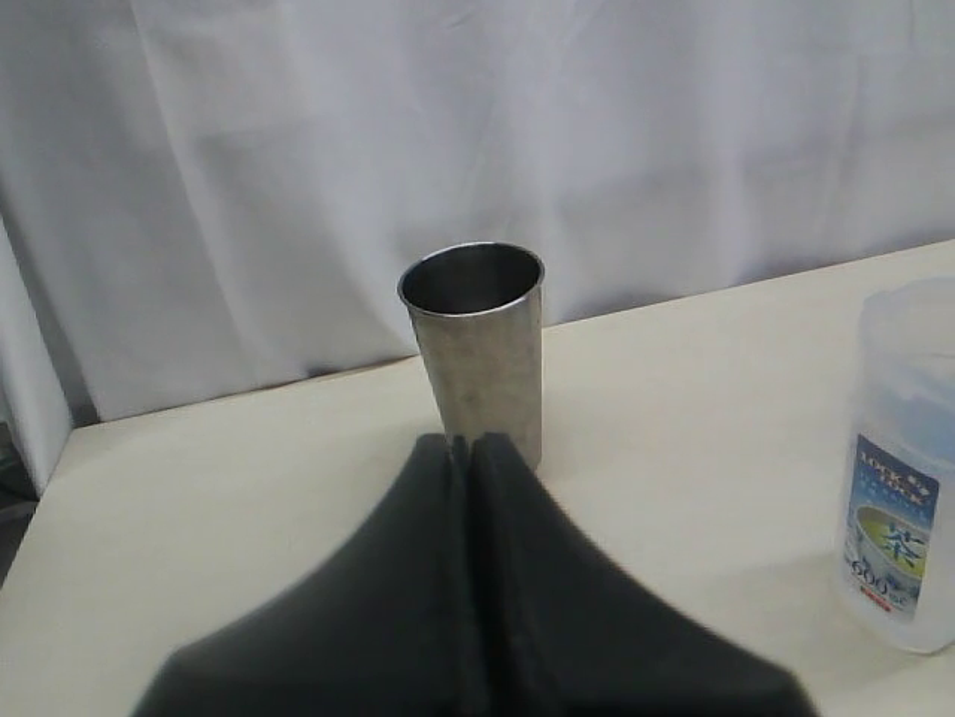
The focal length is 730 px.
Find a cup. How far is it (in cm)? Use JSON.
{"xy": [478, 351], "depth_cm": 43.4}
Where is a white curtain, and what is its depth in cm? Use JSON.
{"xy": [449, 135], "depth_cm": 55.6}
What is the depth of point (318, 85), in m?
0.52
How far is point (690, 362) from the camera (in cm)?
59.1
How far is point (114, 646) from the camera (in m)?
0.44
